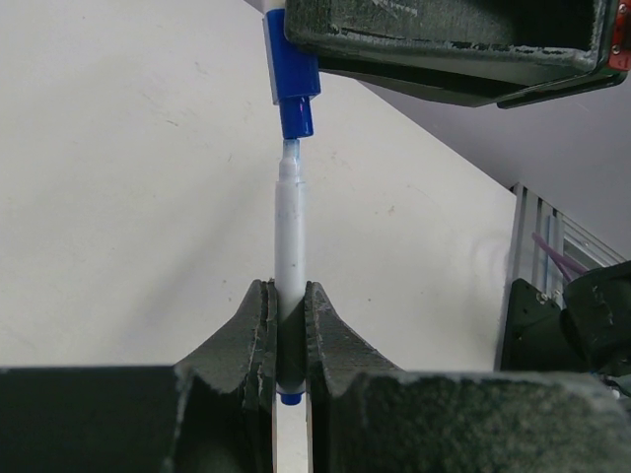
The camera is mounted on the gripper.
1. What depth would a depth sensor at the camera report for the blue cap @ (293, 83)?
122mm
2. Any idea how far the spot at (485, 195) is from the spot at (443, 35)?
545mm
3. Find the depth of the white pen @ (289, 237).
127mm
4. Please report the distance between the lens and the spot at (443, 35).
116mm
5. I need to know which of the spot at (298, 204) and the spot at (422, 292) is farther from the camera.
the spot at (422, 292)
